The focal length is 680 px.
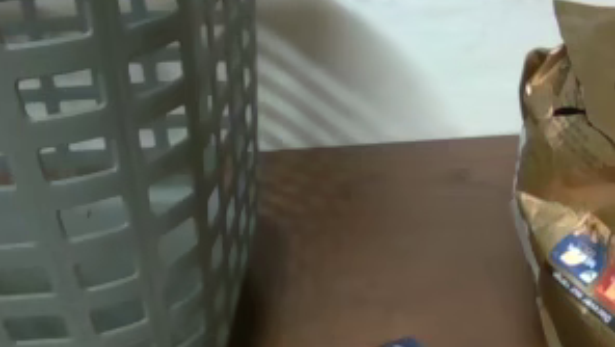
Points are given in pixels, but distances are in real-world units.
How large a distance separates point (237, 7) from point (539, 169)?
15.7 cm

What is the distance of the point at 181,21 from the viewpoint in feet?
0.735

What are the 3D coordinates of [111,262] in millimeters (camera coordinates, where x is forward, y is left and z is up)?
(239, 69, -32)

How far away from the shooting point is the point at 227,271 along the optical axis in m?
0.334

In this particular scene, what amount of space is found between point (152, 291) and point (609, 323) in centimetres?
16.8

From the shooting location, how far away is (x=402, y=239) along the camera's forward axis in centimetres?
47.3

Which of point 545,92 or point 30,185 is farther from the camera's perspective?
point 545,92

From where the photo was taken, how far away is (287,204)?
0.535 m

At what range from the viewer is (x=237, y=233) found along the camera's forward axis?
0.361 meters

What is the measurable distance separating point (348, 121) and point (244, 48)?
11.04 inches

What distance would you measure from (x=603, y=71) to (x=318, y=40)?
35.8cm

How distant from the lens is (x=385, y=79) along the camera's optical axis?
60.3 centimetres

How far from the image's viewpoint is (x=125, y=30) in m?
0.205

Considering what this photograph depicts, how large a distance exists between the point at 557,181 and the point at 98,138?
17.2 cm

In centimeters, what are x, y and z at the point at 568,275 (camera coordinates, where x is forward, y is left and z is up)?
(25.3, -10.1, -3.9)

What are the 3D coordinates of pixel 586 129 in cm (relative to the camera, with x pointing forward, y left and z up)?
(25.0, -10.5, 1.6)

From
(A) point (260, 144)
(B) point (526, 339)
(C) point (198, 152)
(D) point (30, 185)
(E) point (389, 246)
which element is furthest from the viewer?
(A) point (260, 144)

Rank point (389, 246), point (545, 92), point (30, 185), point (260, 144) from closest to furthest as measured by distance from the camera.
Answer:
point (30, 185) → point (545, 92) → point (389, 246) → point (260, 144)

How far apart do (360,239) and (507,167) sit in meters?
0.165

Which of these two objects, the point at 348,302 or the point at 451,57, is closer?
the point at 348,302

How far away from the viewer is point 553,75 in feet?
0.943

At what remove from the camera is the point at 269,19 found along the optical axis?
58.2 centimetres

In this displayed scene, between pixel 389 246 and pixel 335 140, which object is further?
pixel 335 140
